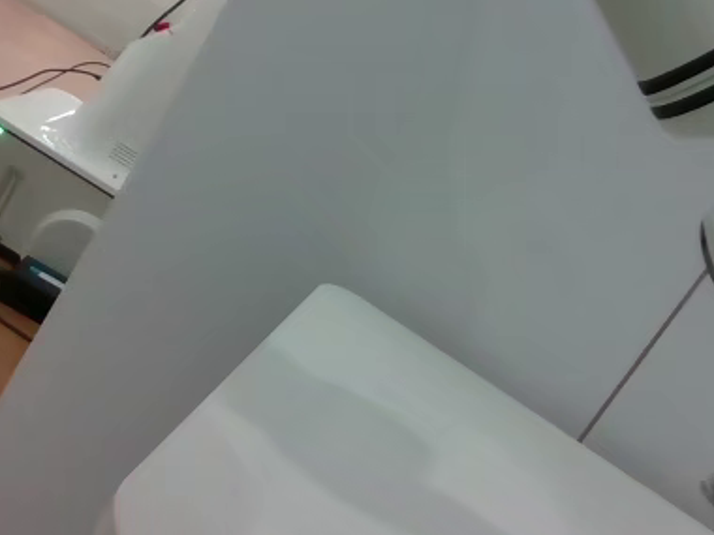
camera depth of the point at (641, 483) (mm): 793
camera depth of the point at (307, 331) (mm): 685
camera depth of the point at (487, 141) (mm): 751
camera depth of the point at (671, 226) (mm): 744
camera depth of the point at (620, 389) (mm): 779
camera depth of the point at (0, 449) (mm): 870
